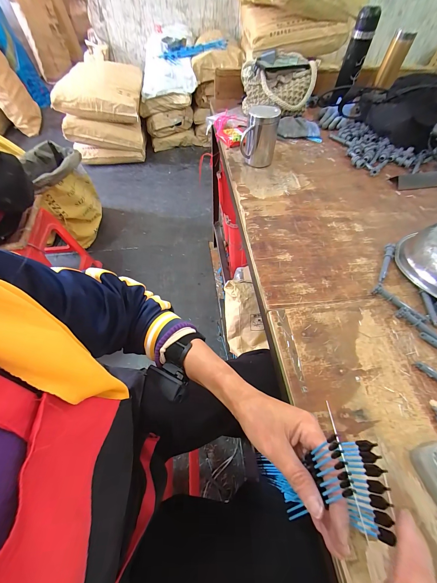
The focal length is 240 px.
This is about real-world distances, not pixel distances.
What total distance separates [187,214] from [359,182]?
1.398m

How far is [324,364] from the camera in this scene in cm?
36.1

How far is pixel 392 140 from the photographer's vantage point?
0.704m

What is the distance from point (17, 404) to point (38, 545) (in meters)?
0.090

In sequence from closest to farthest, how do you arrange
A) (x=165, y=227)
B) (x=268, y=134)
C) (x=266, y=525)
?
(x=266, y=525), (x=268, y=134), (x=165, y=227)

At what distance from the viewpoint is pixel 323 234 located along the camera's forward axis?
520 millimetres

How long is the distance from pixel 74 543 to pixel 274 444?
17.7 centimetres

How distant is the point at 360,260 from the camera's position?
48.2 centimetres

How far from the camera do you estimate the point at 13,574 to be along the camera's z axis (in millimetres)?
137

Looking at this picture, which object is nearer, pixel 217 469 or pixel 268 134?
pixel 268 134

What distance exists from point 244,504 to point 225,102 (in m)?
1.206

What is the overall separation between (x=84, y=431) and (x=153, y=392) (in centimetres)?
21.4

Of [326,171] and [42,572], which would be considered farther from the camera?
[326,171]

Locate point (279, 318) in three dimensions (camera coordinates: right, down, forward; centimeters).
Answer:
(10.4, 4.6, 40.4)

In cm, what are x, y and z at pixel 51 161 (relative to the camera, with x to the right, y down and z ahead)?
(-101.5, -79.1, 145.0)

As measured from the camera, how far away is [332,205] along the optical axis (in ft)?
1.896

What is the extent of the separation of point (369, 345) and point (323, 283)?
129 millimetres

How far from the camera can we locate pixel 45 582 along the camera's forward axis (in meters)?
0.152

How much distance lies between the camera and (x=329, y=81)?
2.962ft

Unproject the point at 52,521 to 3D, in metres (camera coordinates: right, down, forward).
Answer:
(-0.118, 0.164, 0.170)

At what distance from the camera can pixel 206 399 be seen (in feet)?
1.403

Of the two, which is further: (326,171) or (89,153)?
(89,153)

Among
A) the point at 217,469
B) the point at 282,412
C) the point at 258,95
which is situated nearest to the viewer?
the point at 282,412
